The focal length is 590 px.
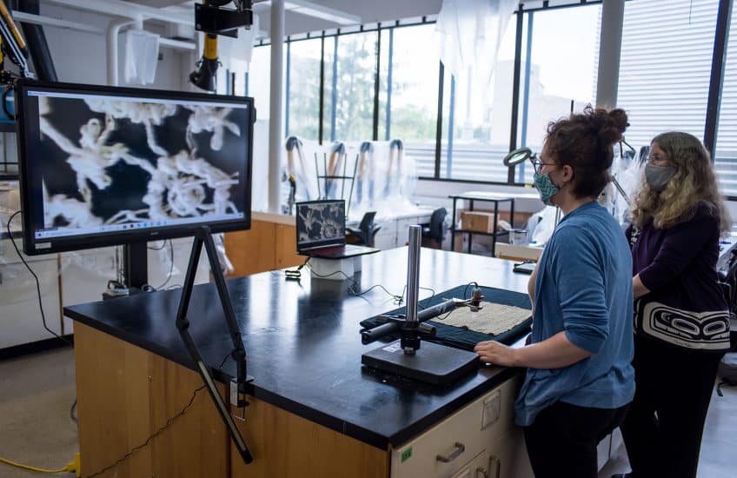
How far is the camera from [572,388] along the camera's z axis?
4.24 feet

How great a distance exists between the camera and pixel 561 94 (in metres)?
6.03

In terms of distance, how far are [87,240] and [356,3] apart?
5743mm

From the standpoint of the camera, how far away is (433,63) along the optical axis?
678 cm

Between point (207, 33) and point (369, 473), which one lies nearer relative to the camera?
point (369, 473)

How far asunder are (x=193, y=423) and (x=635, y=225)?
4.96 ft

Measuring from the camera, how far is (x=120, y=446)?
1.64m

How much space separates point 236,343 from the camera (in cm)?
122

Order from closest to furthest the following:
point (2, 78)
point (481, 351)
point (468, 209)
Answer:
point (481, 351)
point (2, 78)
point (468, 209)

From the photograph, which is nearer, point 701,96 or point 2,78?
point 2,78

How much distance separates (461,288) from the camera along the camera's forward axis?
214 cm

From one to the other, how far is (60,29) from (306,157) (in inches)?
172

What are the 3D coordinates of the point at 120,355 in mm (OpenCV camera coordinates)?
(-669, 315, 1592)

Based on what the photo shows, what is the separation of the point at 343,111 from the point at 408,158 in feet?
6.44

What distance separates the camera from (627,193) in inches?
151

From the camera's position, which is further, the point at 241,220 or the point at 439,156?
the point at 439,156

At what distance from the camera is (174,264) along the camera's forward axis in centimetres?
395

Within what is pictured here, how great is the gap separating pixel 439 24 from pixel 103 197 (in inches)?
125

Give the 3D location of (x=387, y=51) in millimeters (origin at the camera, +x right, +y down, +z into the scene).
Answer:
(226, -2270, 7152)

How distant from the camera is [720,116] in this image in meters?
5.09

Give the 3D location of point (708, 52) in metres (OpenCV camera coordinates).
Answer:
(2.94, -1.61, 5.10)

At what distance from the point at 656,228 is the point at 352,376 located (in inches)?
45.5

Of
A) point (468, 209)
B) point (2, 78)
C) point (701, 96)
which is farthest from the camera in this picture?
point (468, 209)
